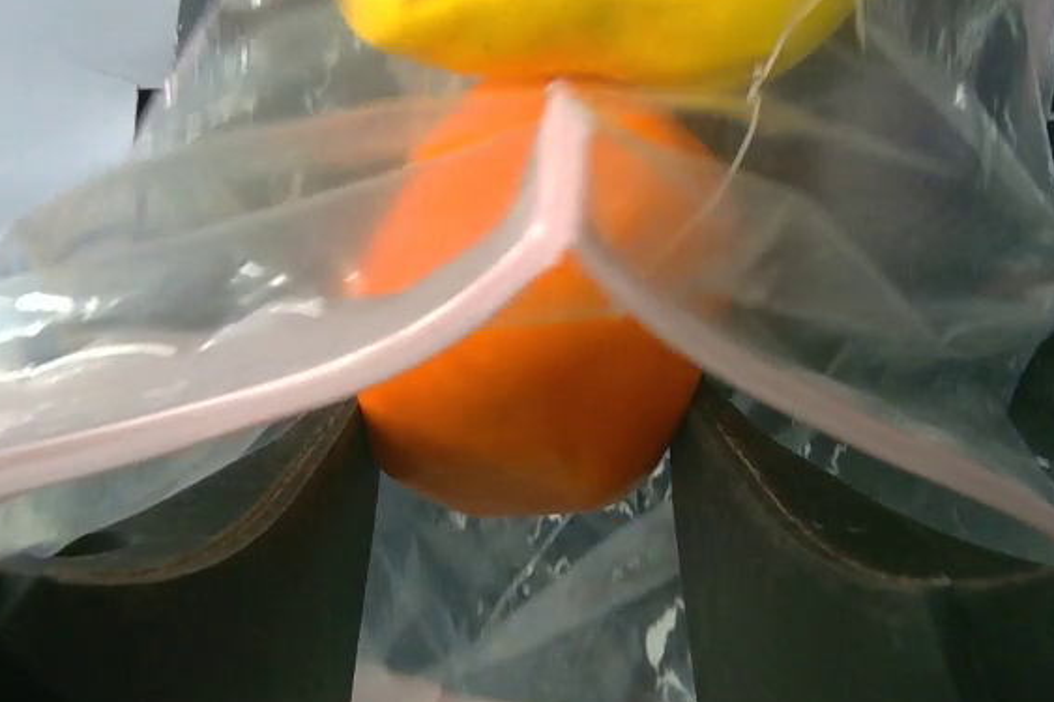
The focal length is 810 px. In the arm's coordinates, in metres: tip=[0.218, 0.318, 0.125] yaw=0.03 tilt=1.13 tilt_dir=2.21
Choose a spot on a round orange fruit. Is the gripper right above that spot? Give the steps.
Round orange fruit: at (530, 373)
Spot straight below the gripper: (846, 346)
Offset right in the image ≈ 0.029 m (measured parallel to the ground, though from here the point appears left of the landing spot)
Offset up in the image ≈ 0.008 m (measured parallel to the ground, though from here the point appears below the landing spot)
Image right, in the arm's axes = (cos(yaw), sin(yaw)) = (cos(0.03), sin(0.03)) = (1.000, 0.030)
Image up, in the arm's axes = (-sin(yaw), cos(yaw)) = (-0.030, 1.000)
Move = offset right · image right + offset up · image up = 0.029 · (1.000, 0.030) + 0.008 · (-0.030, 1.000) = (0.029, 0.009) m
Target = tip + move = (0.218, 0.318) + (0.029, 0.009) = (0.247, 0.327) m
Length of the move = √(0.029² + 0.009²) = 0.030 m
Lined up (within 0.02 m)? 0.030 ≥ 0.02, so no
